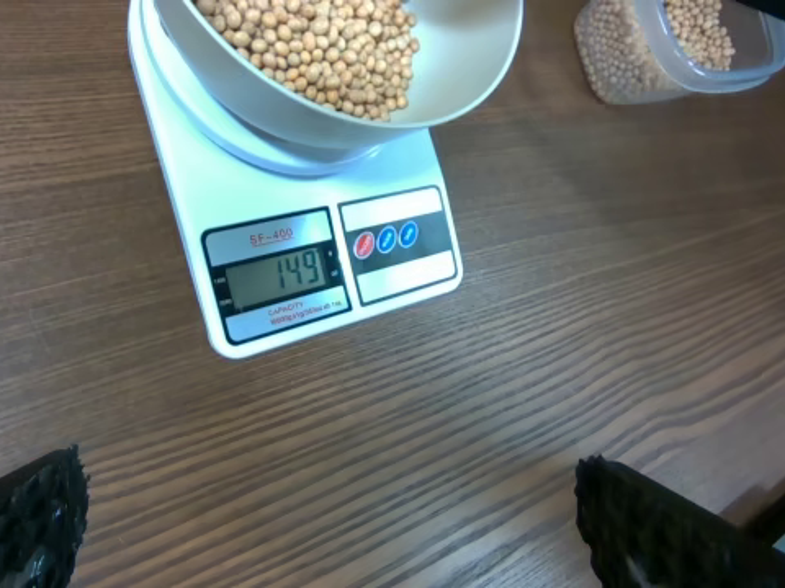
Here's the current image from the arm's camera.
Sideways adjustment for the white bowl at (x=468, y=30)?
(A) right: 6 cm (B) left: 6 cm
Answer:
A
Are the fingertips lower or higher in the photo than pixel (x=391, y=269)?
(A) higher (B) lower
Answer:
B
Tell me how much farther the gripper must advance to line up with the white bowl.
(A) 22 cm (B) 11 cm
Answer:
A
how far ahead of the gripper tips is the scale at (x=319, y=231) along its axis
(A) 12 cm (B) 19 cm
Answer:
B
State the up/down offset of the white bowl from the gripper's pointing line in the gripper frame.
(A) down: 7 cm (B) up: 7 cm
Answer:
B
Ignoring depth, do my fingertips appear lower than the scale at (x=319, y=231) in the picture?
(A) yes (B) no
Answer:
A
